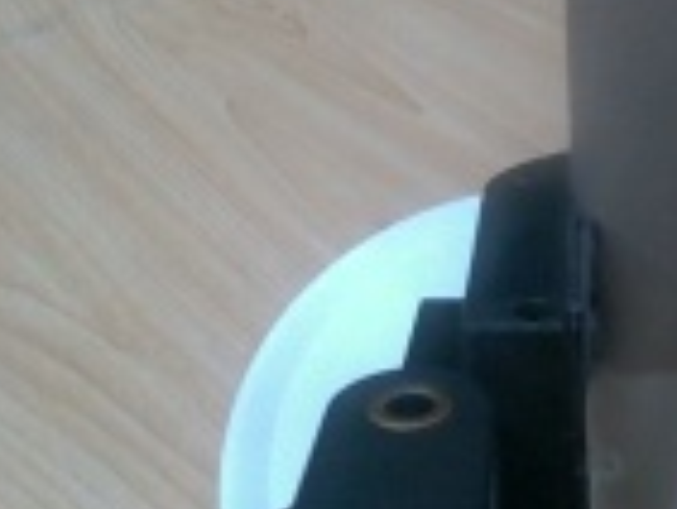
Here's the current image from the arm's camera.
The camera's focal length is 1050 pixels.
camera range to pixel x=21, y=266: 37.6 centimeters
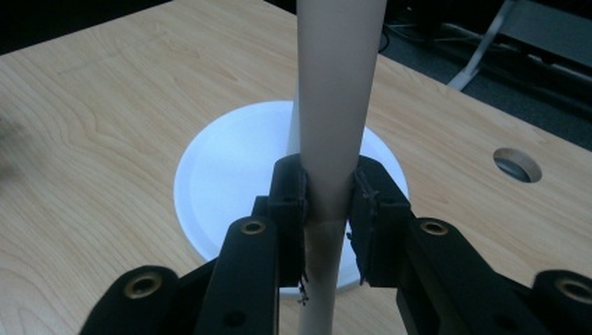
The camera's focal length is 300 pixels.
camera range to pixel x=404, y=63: 158.1 centimeters
